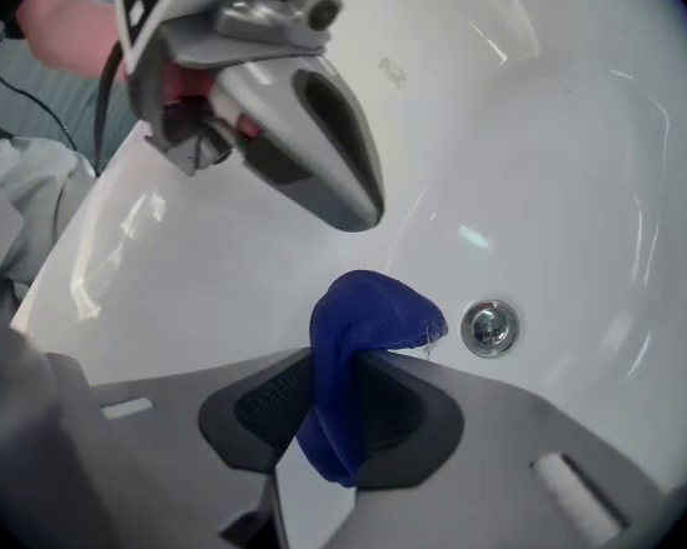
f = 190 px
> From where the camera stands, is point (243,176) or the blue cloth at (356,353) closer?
The blue cloth at (356,353).
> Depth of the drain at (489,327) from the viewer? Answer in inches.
7.4 in.
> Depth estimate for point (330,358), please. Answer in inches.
4.2 in.
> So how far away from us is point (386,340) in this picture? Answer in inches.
4.3 in.
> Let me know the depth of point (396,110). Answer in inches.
9.8 in.
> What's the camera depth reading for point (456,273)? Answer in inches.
9.7 in.
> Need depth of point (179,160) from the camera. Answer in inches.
3.6 in.
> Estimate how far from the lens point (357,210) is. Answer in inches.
3.4 in.
